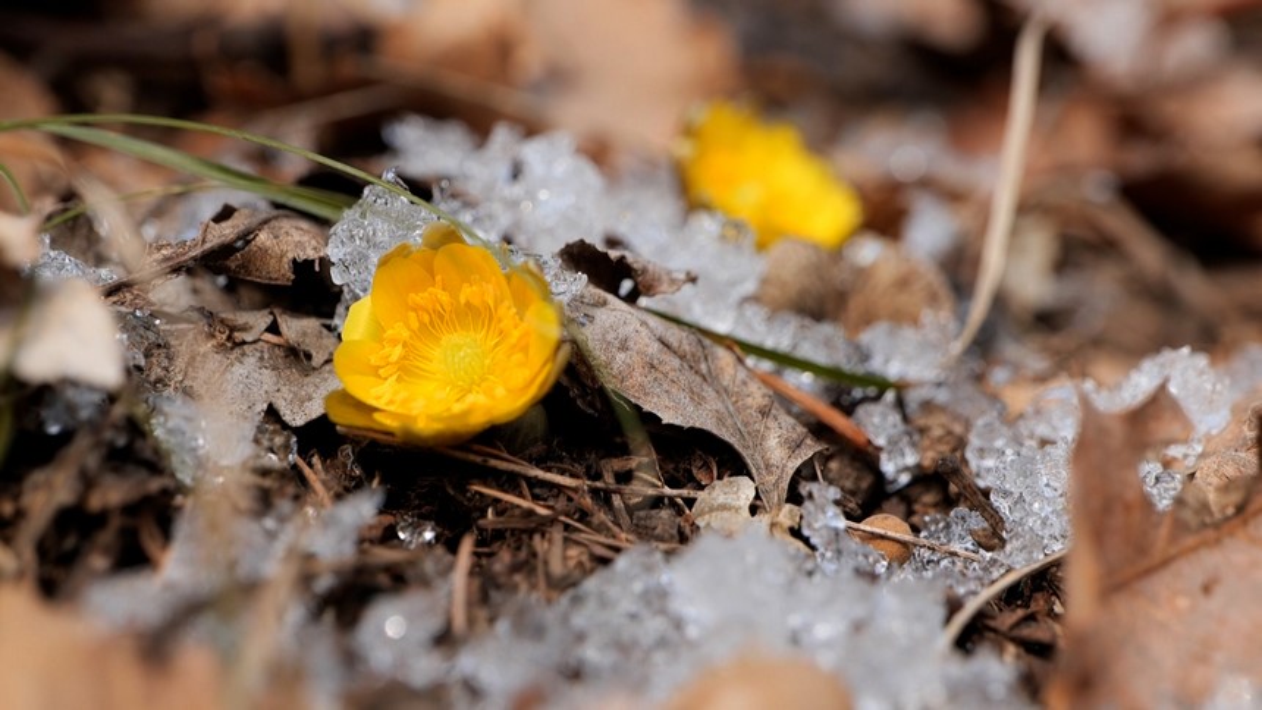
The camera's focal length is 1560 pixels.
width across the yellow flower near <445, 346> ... 3.2 cm
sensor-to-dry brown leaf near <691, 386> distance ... 21.2 cm
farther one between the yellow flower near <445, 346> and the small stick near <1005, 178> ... the small stick
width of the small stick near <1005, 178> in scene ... 0.5 cm
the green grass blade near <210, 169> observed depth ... 21.3 cm
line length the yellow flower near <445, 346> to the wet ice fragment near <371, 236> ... 1.9 cm
